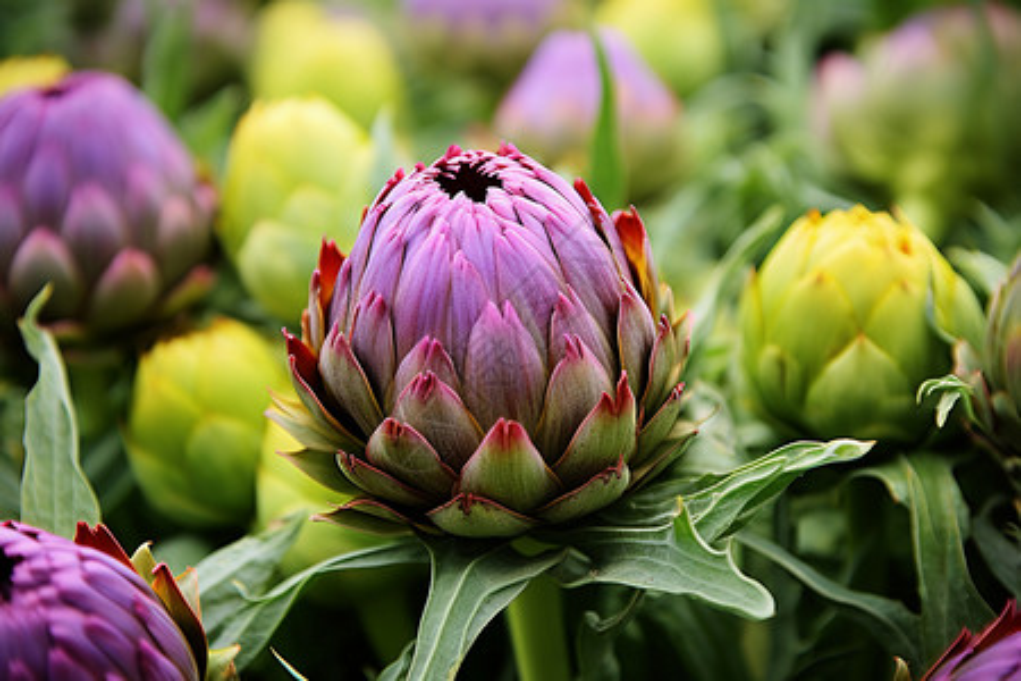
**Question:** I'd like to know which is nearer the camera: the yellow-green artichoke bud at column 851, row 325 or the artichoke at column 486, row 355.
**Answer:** That's the artichoke.

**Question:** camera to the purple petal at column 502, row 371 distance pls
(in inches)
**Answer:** I'd estimate 16.6in.

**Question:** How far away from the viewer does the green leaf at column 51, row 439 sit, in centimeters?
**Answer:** About 48.8cm from the camera.

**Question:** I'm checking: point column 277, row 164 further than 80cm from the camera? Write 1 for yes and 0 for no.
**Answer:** 0

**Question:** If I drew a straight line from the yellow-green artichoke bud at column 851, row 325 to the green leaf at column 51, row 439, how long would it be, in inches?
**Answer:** I get 8.8in.

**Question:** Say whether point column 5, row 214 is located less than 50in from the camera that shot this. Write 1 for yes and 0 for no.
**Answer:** 1

